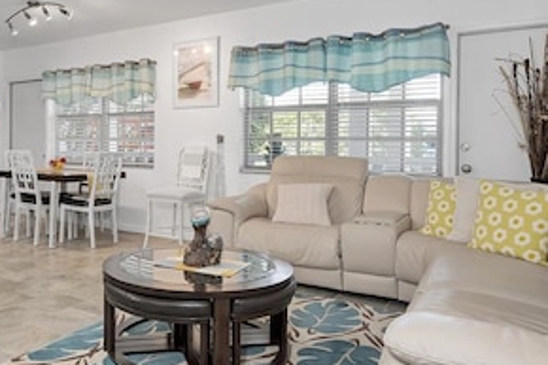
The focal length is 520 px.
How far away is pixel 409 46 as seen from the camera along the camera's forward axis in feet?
15.2

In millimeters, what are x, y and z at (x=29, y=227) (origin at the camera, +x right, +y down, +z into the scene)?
(-2901, 552, 5745)

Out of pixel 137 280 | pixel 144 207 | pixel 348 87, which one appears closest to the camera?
pixel 137 280

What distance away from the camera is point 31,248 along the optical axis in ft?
16.0

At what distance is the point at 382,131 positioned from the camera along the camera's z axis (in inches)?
195

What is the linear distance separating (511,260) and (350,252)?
926 mm

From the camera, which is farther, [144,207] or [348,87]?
[144,207]

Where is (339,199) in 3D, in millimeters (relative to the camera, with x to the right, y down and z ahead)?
(464, 110, 4352)

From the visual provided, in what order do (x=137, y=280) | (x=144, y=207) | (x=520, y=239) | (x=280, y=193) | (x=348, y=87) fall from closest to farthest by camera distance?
(x=137, y=280) < (x=520, y=239) < (x=280, y=193) < (x=348, y=87) < (x=144, y=207)

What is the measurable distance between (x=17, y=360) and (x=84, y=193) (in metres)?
3.17

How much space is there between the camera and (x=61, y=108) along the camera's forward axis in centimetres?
678

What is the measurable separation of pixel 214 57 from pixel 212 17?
0.44 meters

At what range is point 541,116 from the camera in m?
4.05

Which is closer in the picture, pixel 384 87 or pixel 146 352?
pixel 146 352

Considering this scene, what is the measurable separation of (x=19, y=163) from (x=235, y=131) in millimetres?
2353

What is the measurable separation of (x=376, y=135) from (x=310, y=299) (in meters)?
1.86

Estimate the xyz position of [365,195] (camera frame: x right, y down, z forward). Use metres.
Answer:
(0.66, 0.08, 4.36)

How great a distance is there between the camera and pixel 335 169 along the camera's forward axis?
14.9 ft

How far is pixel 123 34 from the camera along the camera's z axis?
19.7 feet

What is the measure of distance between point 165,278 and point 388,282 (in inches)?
72.1

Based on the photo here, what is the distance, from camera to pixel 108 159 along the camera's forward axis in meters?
5.43

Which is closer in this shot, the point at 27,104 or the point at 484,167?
the point at 484,167

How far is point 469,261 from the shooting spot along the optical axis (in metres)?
3.12
